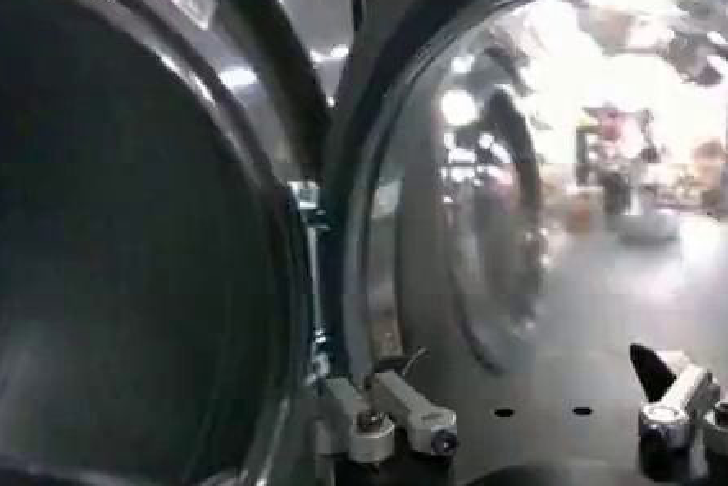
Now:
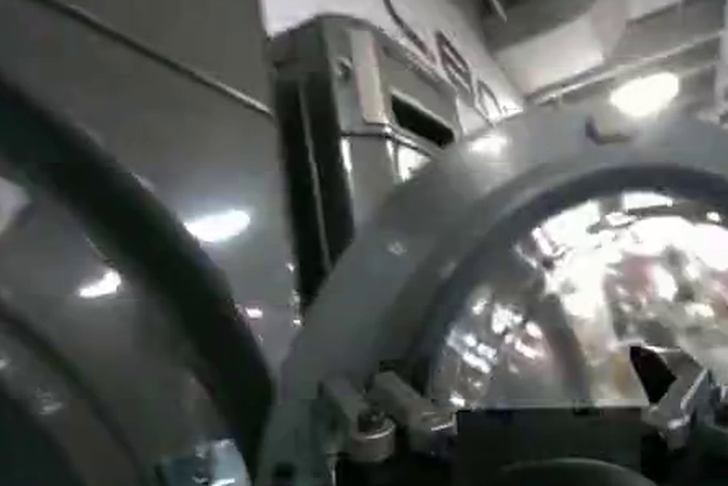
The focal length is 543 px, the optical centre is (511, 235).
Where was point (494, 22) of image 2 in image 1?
out of view
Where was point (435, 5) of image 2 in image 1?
out of view
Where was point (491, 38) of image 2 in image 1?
out of view
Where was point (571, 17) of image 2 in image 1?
out of view
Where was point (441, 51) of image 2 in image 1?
out of view
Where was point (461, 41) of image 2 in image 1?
out of view
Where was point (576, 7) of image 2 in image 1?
out of view
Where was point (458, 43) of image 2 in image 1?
out of view
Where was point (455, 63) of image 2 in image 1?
out of view
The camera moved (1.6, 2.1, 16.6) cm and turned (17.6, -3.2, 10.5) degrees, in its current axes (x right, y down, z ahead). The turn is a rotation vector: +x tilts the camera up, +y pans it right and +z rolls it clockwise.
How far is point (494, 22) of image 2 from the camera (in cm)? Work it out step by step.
Match in image 1: out of view, so can't triangulate
Depth by eye ~ 546.3 cm
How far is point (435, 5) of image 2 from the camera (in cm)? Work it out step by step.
Match in image 1: out of view, so can't triangulate
Depth by eye ~ 394.7 cm
